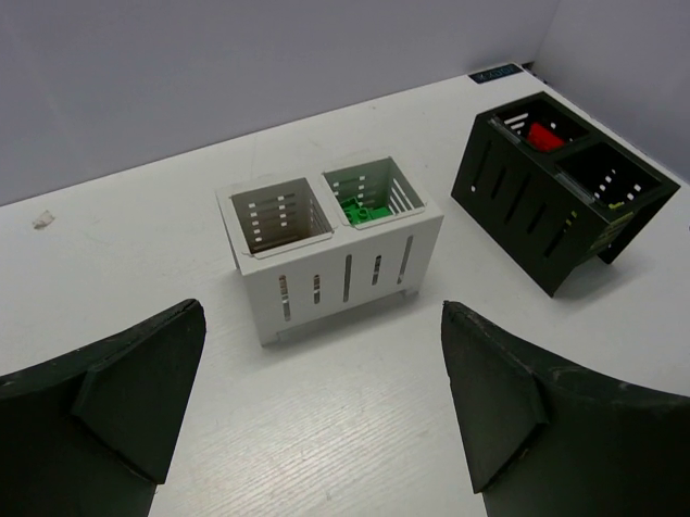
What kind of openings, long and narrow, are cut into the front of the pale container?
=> Slots
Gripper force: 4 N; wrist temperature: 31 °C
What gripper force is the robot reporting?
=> 4 N
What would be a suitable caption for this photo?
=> A gripper's dark fingers reach toward two divided bins on a tabletop.
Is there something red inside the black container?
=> Yes, a red object is inside the black container.
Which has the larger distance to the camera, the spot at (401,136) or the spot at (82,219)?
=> It's the spot at (401,136).
